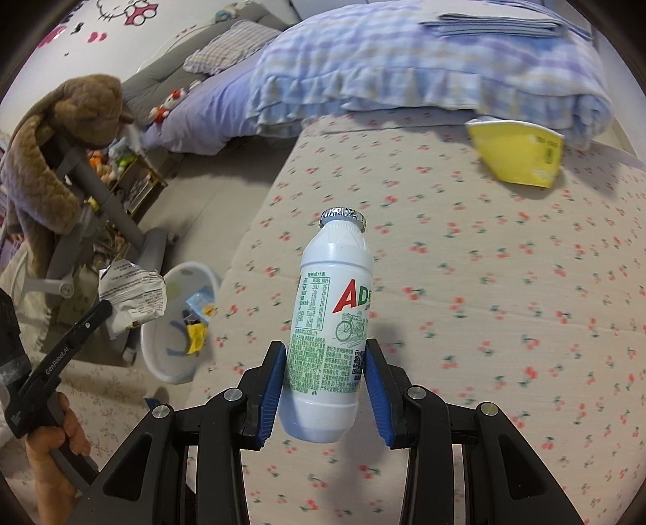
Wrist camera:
Measured from the camera, the farther of the cherry-print mattress at (484, 303) and the white plastic drink bottle at (331, 318) is the cherry-print mattress.
From the look of it, the wrapper at (133, 294) is 203 millimeters from the camera.
The direct distance between the white plastic drink bottle at (331, 318) and the cherry-print mattress at (484, 303) works out to 155 millimeters.
Of the yellow paper carton at (521, 153) and the surface at (136, 162), the one sitting further away is the surface at (136, 162).
The surface at (381, 299) sits 217 millimeters from the camera.
The surface at (417, 273) sits 214 millimeters from the camera.
The surface at (291, 92) has a depth from the camera of 356 millimeters.
distance from the yellow paper carton at (521, 153) to the wrapper at (133, 294) is roughly 436 millimeters
